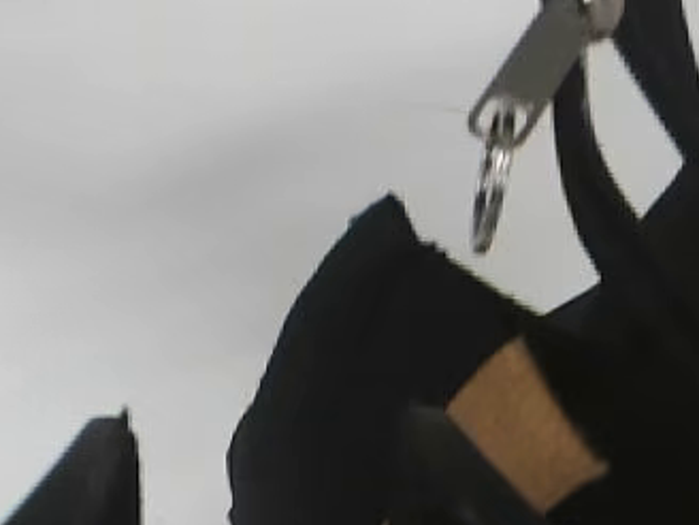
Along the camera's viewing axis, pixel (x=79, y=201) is 0.399 m out.
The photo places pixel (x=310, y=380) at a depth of 0.237 m.
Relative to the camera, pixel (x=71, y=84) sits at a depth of 0.426 m.
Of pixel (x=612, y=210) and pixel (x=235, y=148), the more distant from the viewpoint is pixel (x=235, y=148).
